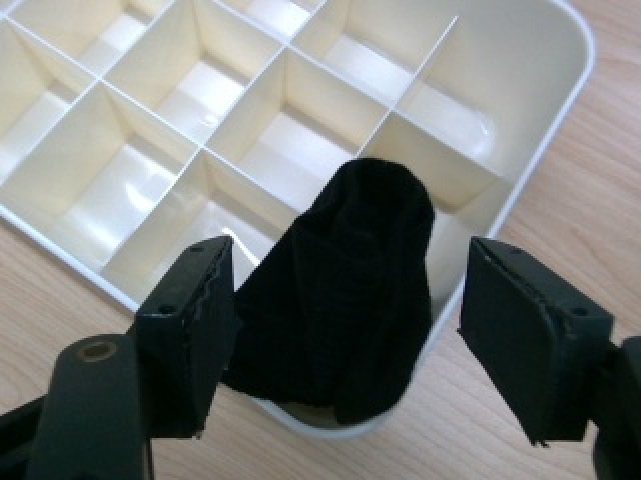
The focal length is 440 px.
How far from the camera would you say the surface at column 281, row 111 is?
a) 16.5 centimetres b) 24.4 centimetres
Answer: b) 24.4 centimetres
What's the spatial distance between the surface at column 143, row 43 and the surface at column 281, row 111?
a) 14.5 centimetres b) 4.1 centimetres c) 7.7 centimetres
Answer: c) 7.7 centimetres
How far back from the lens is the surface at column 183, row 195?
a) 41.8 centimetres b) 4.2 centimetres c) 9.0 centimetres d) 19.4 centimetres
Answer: d) 19.4 centimetres
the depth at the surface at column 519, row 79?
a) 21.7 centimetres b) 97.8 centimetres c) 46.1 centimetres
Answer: a) 21.7 centimetres
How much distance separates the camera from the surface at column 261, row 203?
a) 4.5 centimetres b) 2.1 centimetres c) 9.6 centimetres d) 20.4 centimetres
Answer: d) 20.4 centimetres
